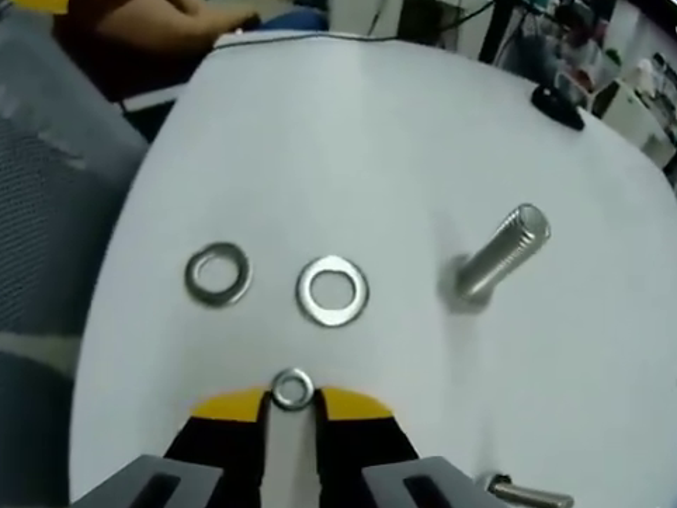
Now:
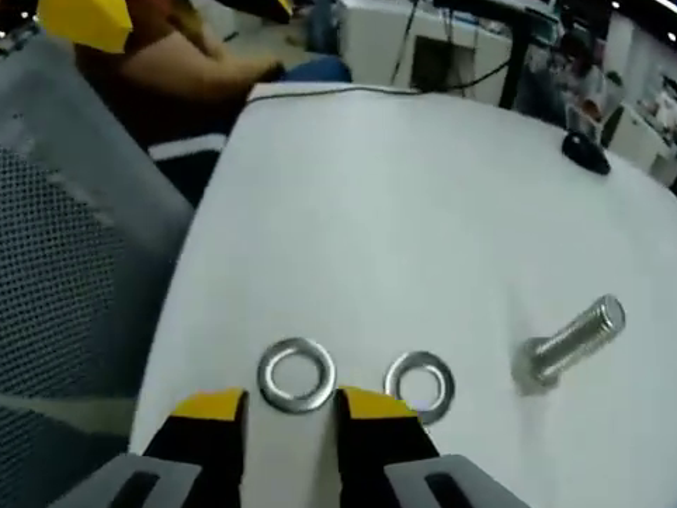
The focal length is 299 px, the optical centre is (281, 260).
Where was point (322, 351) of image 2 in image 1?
[243, 254]
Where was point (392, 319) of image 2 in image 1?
[312, 228]
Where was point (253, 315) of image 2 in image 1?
[188, 225]
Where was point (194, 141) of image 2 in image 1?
[164, 91]
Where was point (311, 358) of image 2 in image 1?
[233, 260]
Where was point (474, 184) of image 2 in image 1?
[418, 118]
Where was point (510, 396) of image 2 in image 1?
[437, 313]
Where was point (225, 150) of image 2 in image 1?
[183, 94]
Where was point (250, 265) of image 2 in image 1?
[191, 186]
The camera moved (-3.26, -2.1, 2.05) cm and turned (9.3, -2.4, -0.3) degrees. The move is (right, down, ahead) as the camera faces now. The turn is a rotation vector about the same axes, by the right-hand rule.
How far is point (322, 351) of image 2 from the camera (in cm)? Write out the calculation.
Same point in image 1: (243, 254)
Lens distortion: small
Corrected for the turn = (243, 254) rotated by (-9.3, 2.4, 0.3) degrees = (255, 303)
Parallax in x = 255 - 322 = -67 px
Pixels from centre = 255 - 281 = -26 px
Depth = (focal length · move right - pixels from centre · move ahead) / parallax = (299 · (-3.26) - (-26) · 2.05) / (-67) = (-974.74 - (-53.3)) / (-67) = -921.44 / (-67) = 13.8 cm
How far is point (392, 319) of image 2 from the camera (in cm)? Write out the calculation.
Same point in image 1: (312, 228)
Lens distortion: too large to triangulate
Estimated depth ≈ 14.2 cm
